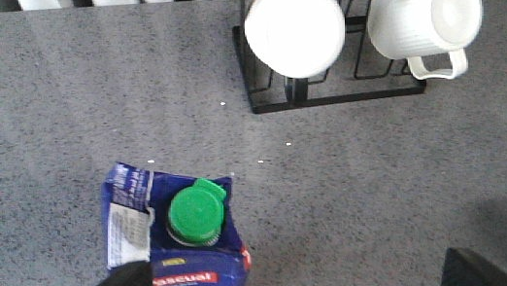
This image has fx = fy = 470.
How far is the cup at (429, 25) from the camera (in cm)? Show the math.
Actual size ≈ 12.4 cm
Opposite edges: (367, 27), (480, 24)
Size in the image = √((480 − 367)² + (27 − 24)²) = 113 px
Distance = focal length × actual size / size in the image = 470 × 12.4 / 113 = 51.6 cm
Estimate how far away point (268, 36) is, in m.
0.450
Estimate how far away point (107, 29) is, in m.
0.607
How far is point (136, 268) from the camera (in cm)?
10.0
